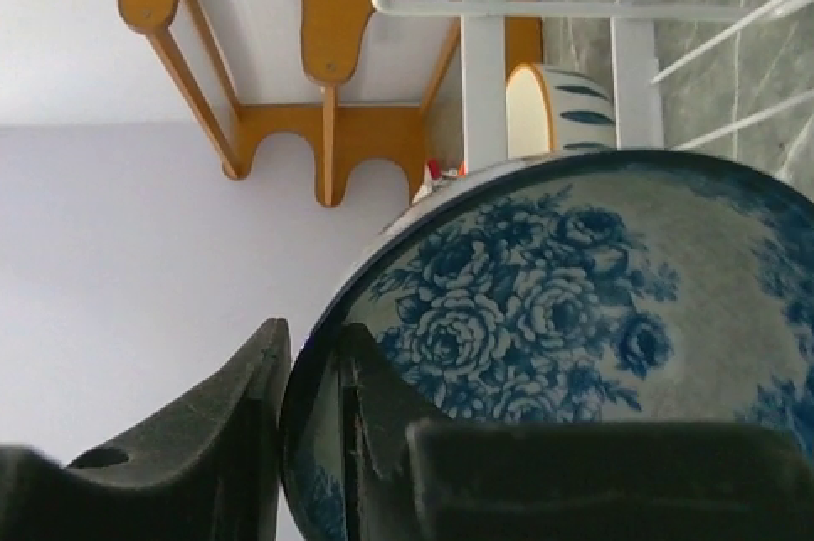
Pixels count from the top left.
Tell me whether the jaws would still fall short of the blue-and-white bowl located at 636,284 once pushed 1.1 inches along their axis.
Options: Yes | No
No
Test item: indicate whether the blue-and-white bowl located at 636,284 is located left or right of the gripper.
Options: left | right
right
